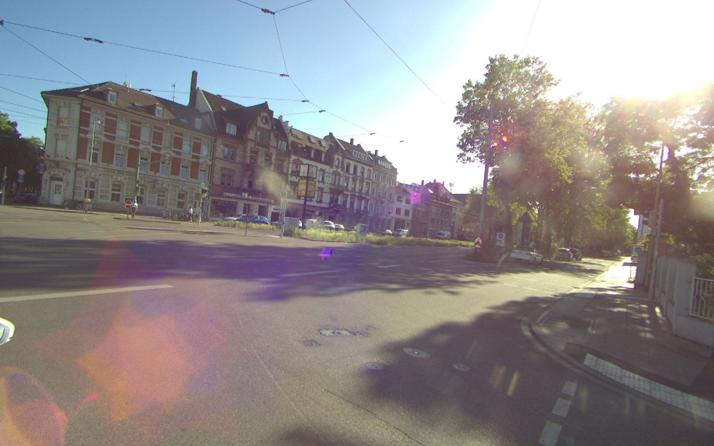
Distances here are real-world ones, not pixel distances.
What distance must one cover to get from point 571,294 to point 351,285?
9130 mm

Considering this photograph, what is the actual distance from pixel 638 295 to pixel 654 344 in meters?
9.96

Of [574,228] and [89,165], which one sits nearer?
[89,165]

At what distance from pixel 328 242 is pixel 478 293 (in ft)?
55.0

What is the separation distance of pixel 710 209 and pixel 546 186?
40.2 ft

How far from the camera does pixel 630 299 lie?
12996 millimetres

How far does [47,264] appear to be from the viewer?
751 centimetres

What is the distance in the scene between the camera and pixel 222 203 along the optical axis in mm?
52246

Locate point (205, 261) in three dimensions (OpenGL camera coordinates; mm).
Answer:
(-4471, -790, -10707)

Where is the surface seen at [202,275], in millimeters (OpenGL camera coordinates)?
(-3541, -938, -8296)

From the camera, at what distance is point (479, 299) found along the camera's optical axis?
10.00 metres

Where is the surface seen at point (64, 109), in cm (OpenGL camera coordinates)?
(-3059, 1240, -3817)

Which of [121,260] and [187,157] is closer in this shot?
[121,260]

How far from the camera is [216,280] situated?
26.3 ft

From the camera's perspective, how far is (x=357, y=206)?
255 ft

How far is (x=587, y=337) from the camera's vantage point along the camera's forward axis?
6.56 meters

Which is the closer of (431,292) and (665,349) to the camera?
(665,349)

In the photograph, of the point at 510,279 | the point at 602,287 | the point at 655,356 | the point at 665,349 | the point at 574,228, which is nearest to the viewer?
the point at 655,356

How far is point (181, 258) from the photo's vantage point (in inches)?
424

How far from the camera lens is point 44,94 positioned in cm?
3737

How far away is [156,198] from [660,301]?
48317 mm

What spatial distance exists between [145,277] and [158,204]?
47.8 meters

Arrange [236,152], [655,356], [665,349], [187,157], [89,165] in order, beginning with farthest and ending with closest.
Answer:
[236,152], [187,157], [89,165], [665,349], [655,356]
